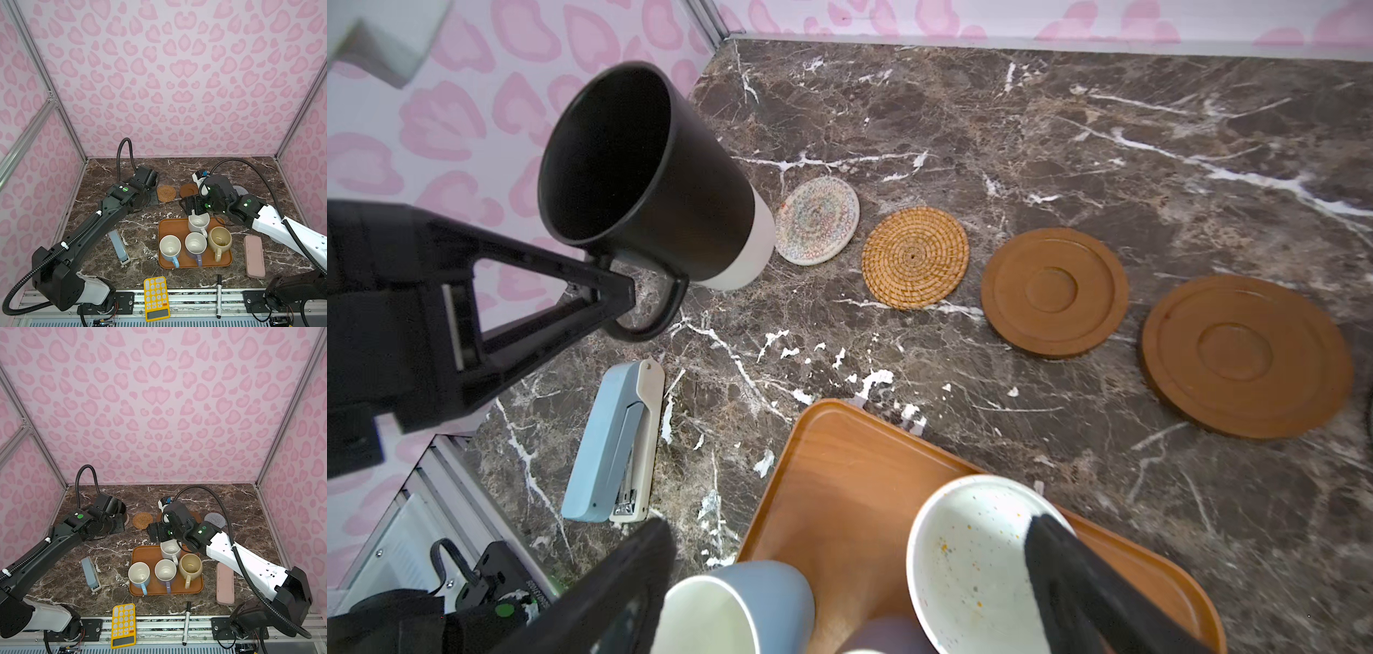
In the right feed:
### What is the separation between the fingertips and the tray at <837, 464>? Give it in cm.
My estimate: 24 centimetres.

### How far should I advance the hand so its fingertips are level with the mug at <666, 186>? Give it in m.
0.11 metres from the fingertips.

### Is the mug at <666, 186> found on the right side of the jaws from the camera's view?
nope

